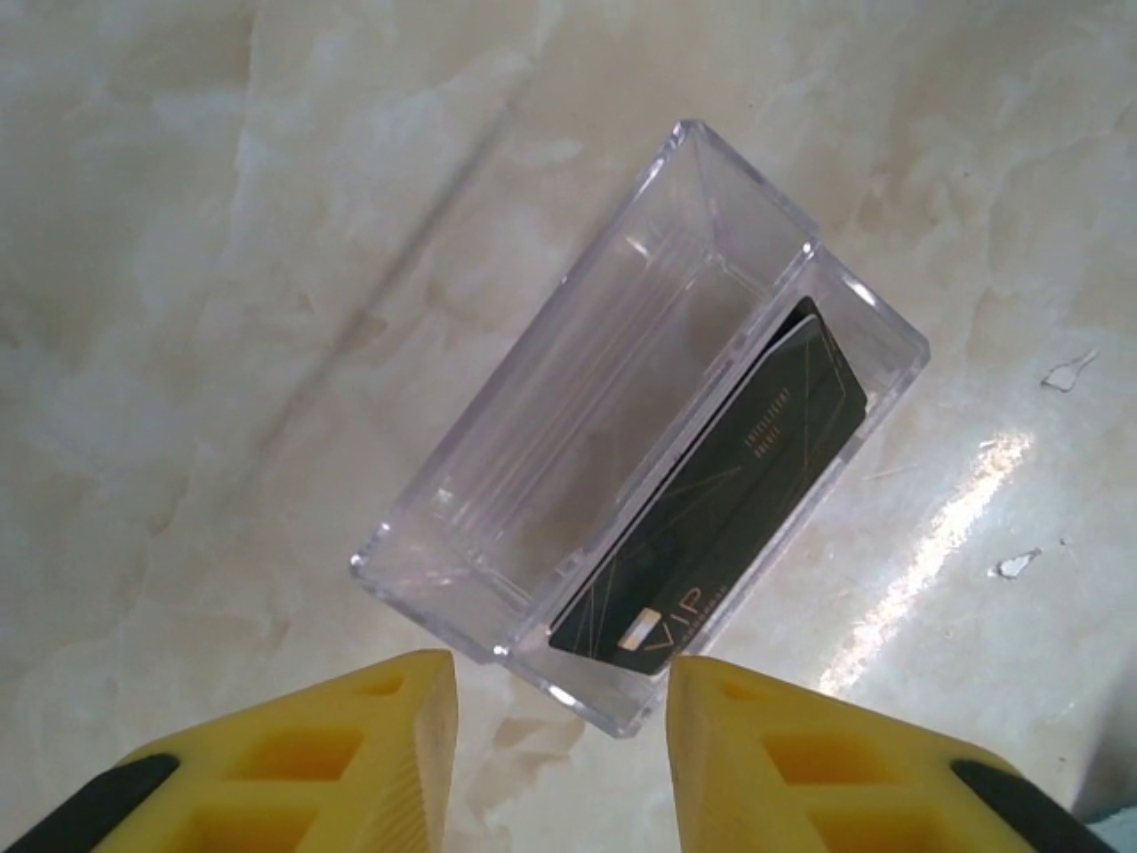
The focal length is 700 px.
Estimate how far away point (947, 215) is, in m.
0.182
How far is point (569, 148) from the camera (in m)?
0.184
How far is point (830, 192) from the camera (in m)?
0.183
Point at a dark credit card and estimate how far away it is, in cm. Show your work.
Position in the image: (720, 507)
Opposite edges: (600, 660), (840, 353)
Span in pixels = √((840 - 600)² + (660 - 353)²) = 390 px
Actual span ≈ 8.2 cm
Depth = focal length · actual span / span in pixels = 700 · 8.2 / 390 = 14.7 cm
